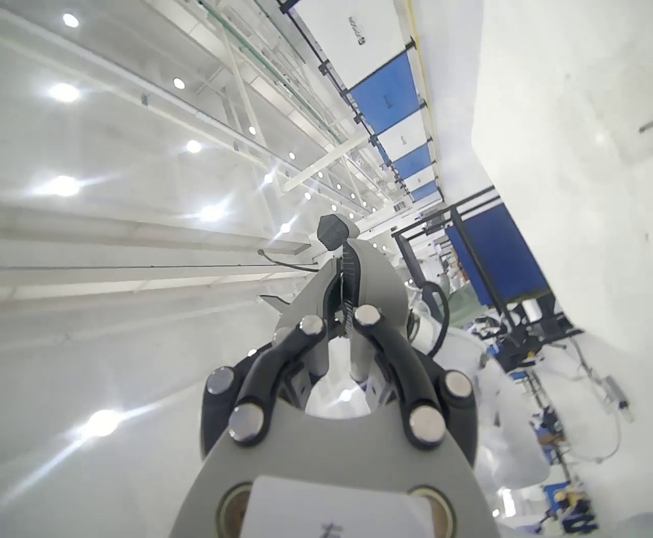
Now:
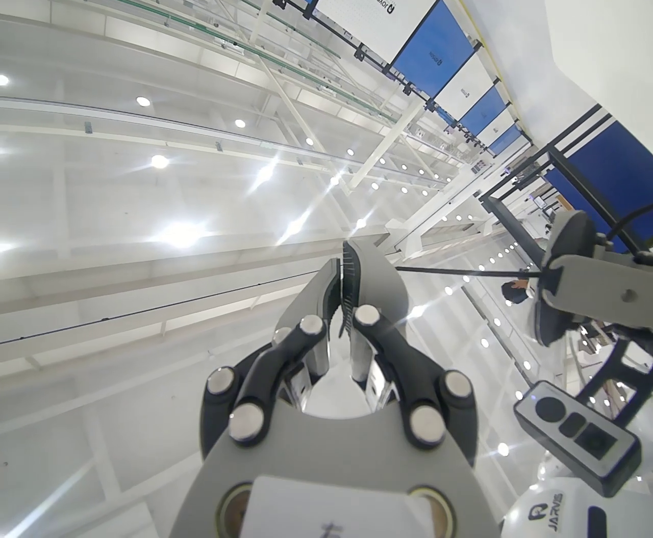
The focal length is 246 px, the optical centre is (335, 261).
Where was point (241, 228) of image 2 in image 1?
[149, 198]
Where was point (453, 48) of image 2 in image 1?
[403, 99]
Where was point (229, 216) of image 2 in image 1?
[138, 181]
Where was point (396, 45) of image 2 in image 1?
[358, 75]
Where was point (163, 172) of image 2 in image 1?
[65, 107]
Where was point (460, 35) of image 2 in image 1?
[412, 90]
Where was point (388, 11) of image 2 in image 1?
[359, 42]
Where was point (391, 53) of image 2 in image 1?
[351, 80]
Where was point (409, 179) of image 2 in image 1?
[340, 199]
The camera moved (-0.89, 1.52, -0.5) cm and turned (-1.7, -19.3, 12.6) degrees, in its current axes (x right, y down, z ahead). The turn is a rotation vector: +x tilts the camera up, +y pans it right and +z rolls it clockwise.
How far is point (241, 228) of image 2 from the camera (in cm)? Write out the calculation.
Same point in image 1: (149, 198)
Lens distortion: too large to triangulate
Depth ≈ 521.3 cm
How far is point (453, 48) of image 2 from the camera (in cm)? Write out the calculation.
Same point in image 1: (403, 99)
Lens distortion: too large to triangulate
Depth ≈ 345.7 cm
